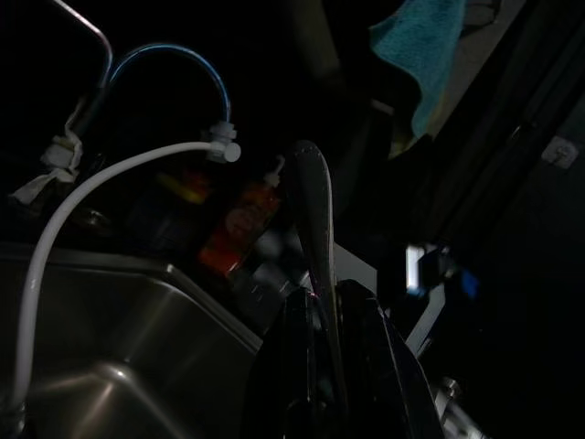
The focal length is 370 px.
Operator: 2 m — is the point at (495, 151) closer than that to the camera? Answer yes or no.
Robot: yes
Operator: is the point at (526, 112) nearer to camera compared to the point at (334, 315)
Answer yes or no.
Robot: no
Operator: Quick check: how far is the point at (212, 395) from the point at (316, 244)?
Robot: Estimated: 0.593 m.
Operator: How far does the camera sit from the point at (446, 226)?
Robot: The point at (446, 226) sits about 0.834 m away.
